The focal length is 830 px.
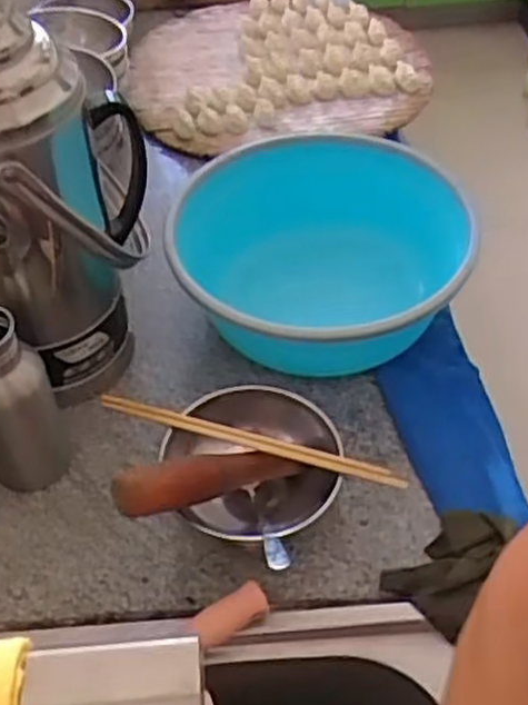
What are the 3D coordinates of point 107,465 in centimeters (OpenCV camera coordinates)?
(-14.2, 10.2, 75.1)

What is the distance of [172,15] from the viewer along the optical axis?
4.375ft

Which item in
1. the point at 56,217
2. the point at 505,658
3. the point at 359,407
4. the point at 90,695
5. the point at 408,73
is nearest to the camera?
the point at 90,695

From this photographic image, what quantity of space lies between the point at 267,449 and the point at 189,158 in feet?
1.712

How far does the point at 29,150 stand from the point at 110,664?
16.38 inches

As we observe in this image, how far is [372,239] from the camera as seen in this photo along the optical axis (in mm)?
853

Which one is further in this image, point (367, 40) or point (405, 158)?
point (367, 40)

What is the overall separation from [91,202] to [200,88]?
509 millimetres

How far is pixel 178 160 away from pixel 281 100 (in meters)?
0.164

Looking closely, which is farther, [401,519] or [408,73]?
[408,73]

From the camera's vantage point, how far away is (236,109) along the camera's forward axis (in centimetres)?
109.3

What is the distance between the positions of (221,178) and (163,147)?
253mm

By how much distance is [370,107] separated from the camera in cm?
109.9

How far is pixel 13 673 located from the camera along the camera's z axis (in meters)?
0.282

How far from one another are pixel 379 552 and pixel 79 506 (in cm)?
26.2

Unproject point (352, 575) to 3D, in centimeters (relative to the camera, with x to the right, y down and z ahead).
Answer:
(7.2, 18.1, 67.6)

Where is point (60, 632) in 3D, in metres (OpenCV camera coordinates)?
(-0.157, 0.215, 0.640)

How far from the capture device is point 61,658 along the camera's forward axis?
290mm

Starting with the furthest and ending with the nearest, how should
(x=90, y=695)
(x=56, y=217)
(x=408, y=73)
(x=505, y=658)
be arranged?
(x=408, y=73) → (x=56, y=217) → (x=505, y=658) → (x=90, y=695)

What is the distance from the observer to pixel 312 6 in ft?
4.196

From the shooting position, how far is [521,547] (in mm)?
408

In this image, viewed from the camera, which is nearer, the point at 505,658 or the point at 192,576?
the point at 505,658

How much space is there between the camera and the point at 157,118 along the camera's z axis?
113.1cm
